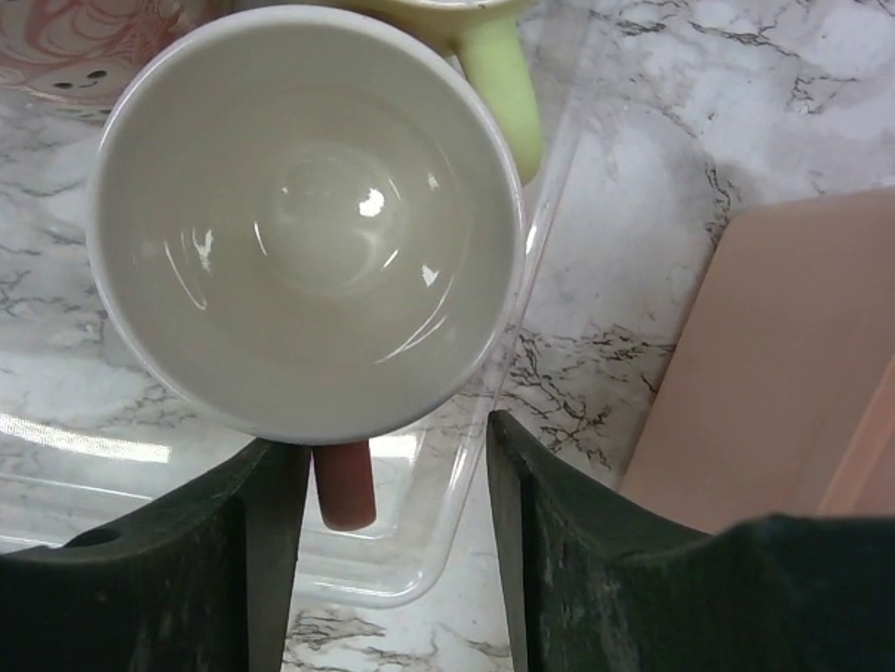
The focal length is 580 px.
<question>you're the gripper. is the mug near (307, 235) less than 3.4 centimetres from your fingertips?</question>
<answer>No</answer>
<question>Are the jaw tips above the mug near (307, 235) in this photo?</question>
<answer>No</answer>
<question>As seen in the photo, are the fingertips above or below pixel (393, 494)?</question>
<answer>Above</answer>
